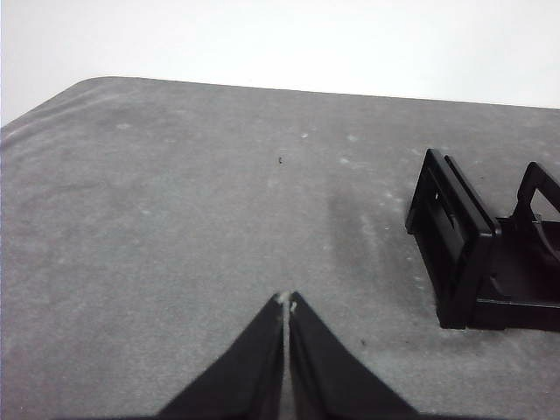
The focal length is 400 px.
Of the two, point (398, 16) and point (384, 202), which one is farther back?
A. point (384, 202)
B. point (398, 16)
Answer: B
Depth reading at point (417, 198)?
A. 3 in
B. 13 in
C. 8 in
D. 5 in
Answer: B
What is the Euclidean distance between point (384, 202) and point (317, 360)?
A. 7 in
B. 13 in
C. 4 in
Answer: B
Estimate depth: point (59, 315).
A. 16 in
B. 4 in
C. 6 in
D. 10 in
Answer: D
What distance separates point (2, 199) from the camera?
A. 31 in
B. 14 in
C. 7 in
D. 3 in
Answer: B
If I'm looking through this camera, how far away is point (317, 360)?
A. 3 in
B. 2 in
Answer: A
Depth estimate for point (192, 329), please.
A. 6 in
B. 2 in
C. 10 in
D. 4 in
Answer: C
